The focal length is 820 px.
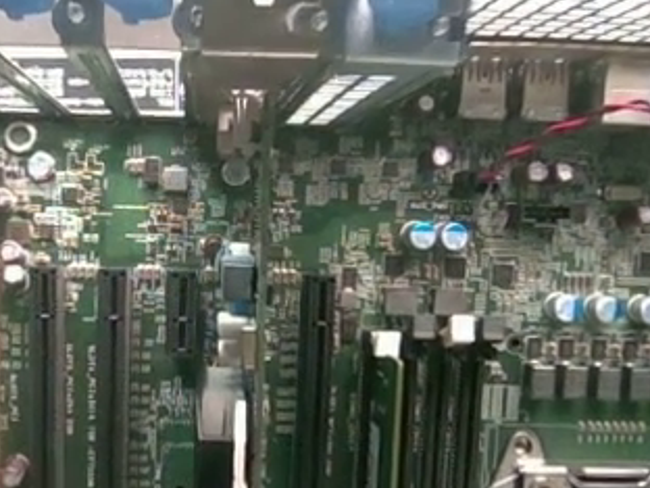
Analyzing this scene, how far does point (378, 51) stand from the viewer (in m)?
0.144

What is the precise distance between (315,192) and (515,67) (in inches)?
2.61

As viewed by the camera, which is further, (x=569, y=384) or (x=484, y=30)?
(x=569, y=384)

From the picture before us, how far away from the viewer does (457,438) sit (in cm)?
26.0

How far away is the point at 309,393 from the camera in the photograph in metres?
0.251

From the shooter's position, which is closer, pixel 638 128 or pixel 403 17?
pixel 403 17

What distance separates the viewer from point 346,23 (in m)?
0.143

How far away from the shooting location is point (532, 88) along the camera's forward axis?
246 millimetres

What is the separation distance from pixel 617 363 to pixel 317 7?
0.176 metres

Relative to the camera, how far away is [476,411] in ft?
0.844

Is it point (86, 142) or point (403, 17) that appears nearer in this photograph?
point (403, 17)

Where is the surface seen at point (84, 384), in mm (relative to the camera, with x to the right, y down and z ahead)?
(-74, 43, 243)

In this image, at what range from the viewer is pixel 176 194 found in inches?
9.72

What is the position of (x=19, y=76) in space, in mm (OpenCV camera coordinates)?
(-65, -36, 170)

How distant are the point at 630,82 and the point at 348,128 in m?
0.076

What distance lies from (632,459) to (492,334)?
0.233 ft

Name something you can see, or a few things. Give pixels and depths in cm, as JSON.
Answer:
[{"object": "green motherboard", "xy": [371, 217], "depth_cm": 25.6}]

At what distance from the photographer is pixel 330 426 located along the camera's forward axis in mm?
253
